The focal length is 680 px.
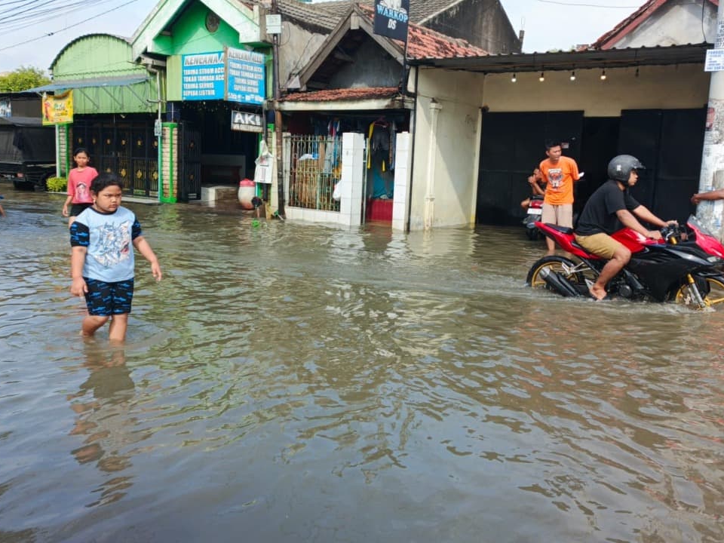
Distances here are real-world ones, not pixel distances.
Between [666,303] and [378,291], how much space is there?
329 centimetres

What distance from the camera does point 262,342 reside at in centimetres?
592

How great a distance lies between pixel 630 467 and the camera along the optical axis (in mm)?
3625

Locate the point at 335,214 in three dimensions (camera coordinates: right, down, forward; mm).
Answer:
(-609, -1338, 15913)

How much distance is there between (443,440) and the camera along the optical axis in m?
3.94

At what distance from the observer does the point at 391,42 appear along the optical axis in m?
15.1

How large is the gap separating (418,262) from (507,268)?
1.36m

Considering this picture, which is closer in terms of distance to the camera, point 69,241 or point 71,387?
point 71,387

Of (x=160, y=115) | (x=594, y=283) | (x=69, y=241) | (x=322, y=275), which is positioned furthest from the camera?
(x=160, y=115)

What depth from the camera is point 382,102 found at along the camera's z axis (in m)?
14.5

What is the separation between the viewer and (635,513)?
3.16m

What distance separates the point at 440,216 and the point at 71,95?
14.4 m

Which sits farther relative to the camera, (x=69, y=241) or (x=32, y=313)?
(x=69, y=241)

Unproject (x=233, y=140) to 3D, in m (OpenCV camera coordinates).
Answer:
(-4.58, -4.67, 24.24)

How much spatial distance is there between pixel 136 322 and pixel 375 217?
411 inches

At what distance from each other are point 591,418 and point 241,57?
1475cm

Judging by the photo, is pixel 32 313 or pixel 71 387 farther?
pixel 32 313

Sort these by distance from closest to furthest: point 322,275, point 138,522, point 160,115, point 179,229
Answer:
point 138,522 → point 322,275 → point 179,229 → point 160,115

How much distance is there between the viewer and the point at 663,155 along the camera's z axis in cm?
1383

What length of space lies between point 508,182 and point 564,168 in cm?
631

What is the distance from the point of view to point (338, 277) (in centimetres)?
916

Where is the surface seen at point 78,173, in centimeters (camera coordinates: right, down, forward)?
(-418, -144, 1008)

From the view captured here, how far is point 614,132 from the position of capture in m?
16.1
